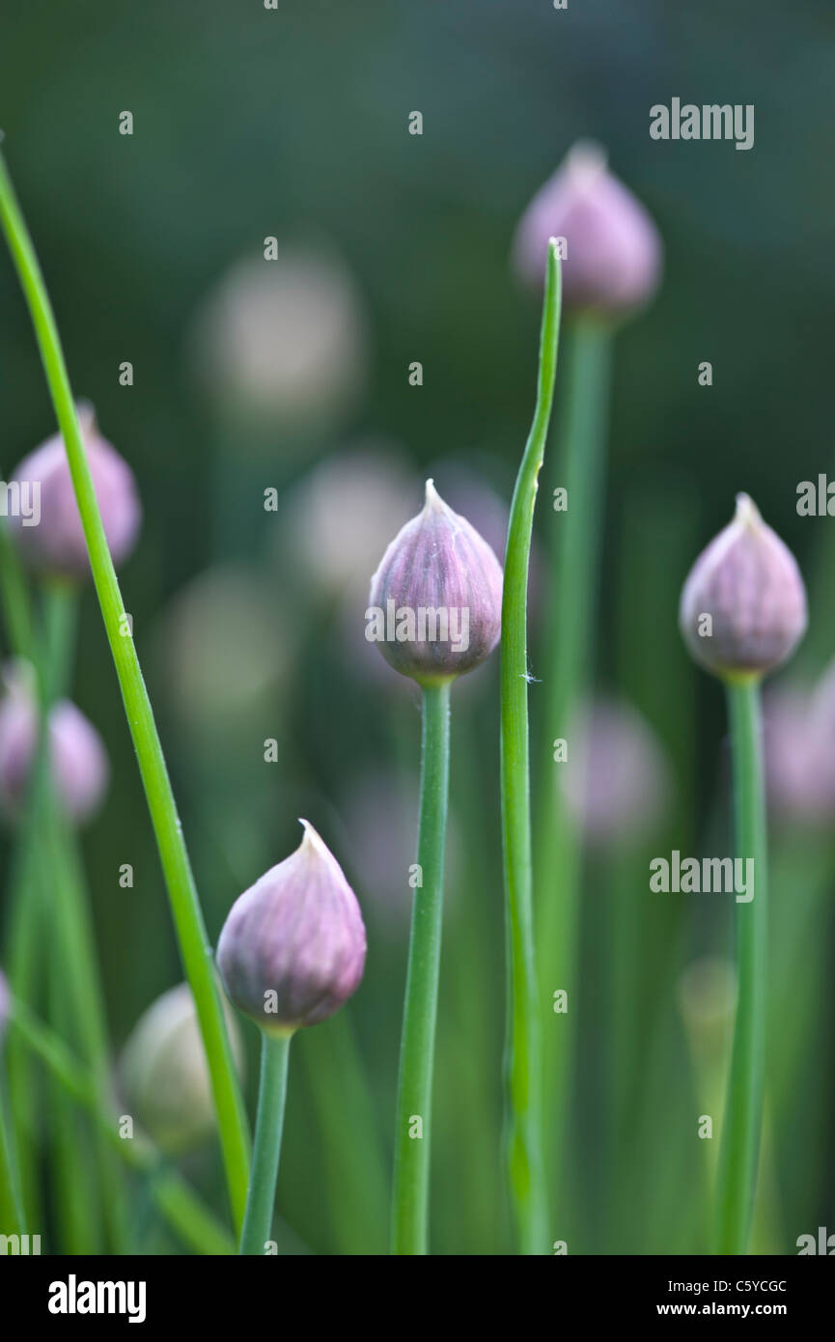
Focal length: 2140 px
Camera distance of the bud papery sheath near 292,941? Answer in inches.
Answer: It's roughly 7.9 in from the lens.
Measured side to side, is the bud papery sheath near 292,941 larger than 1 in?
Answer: No
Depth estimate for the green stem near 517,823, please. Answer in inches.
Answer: It's about 7.8 in away.
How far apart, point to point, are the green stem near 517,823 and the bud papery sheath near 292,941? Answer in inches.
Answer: I get 0.9 in.
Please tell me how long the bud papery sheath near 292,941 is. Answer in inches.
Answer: Maybe 0.8 in.
